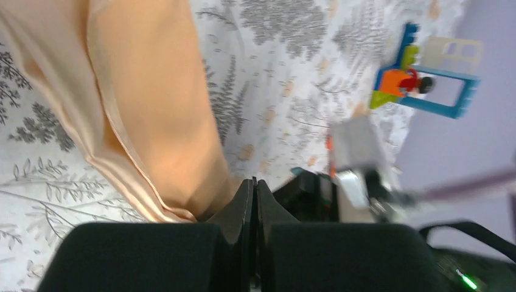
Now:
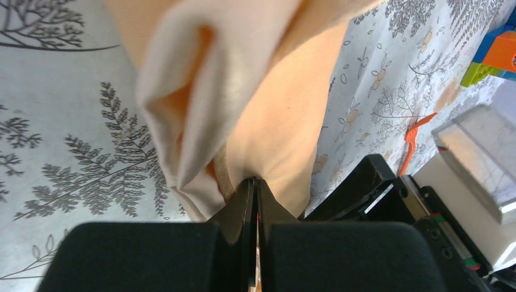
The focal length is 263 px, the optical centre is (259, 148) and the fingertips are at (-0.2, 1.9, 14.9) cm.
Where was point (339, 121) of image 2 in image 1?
[258, 118]
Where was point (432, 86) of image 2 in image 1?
[341, 104]
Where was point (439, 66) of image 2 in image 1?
[341, 87]
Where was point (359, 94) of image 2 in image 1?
[272, 98]
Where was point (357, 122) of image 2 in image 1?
[275, 121]
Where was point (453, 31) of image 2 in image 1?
[345, 63]
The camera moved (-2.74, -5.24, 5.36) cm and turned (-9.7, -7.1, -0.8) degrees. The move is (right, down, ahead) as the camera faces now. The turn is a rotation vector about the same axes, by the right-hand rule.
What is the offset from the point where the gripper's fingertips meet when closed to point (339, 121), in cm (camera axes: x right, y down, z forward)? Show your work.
Match in image 1: (258, 118)
Lens distortion: small
With the camera's turn undone = (258, 118) rotated by (9.7, 7.1, 0.8) degrees = (292, 71)
Disparity in y = 71 - 121 = -50 px
Pixels from centre = 71 - 148 = -77 px
Depth = (focal length * move down - pixels from centre * move ahead) / disparity = (263 * (-5.24) - (-77) * 5.36) / (-50) = (-1378.12 - (-412.72)) / (-50) = -965.4 / (-50) = 19.3 cm
Right of the camera = (x - centre x) * depth / focal length = (339 - 259) * 19.3 / 263 = 5.9 cm
Down from the camera = (y - centre y) * depth / focal length = (121 - 148) * 19.3 / 263 = -2.0 cm
Offset = (right, down, depth) - fingertips = (5.9, -2.0, 19.3) - (-0.2, 1.9, 14.9) = (6.1, -3.9, 4.4) cm
Between the fingers? no
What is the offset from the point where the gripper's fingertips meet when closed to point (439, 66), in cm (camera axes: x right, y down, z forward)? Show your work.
Match in image 1: (341, 87)
Lens distortion: small
With the camera's turn undone = (341, 87) rotated by (9.7, 7.1, 0.8) degrees = (386, 35)
Disparity in x = 386 - 439 = -53 px
Pixels from centre = 386 - 259 = 127 px
Depth = (focal length * move right - pixels from centre * move ahead) / disparity = (263 * (-2.74) - 127 * 5.36) / (-53) = (-720.62 - 680.72) / (-53) = -1401.34 / (-53) = 26.4 cm
Right of the camera: about 18.3 cm
Down from the camera: about -8.5 cm
Offset = (right, down, depth) - fingertips = (18.3, -8.5, 26.4) - (-0.2, 1.9, 14.9) = (18.5, -10.4, 11.5) cm
Between the fingers? no
